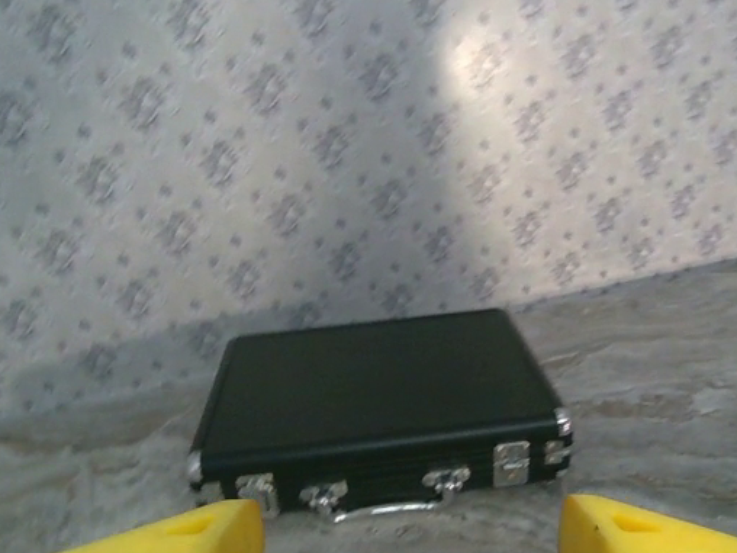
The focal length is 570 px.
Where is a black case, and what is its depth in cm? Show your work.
Location: (388, 415)
Edges: (194, 438), (559, 399)
Apparent span = sqrt((559 - 194)**2 + (438 - 399)**2) = 367 px
Physical span ~ 29.1 cm
Depth = focal length * physical span / apparent span = 570 * 29.1 / 367 = 45.2 cm
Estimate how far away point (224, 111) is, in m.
0.561
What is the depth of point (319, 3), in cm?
54.4
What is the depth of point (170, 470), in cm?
51.5
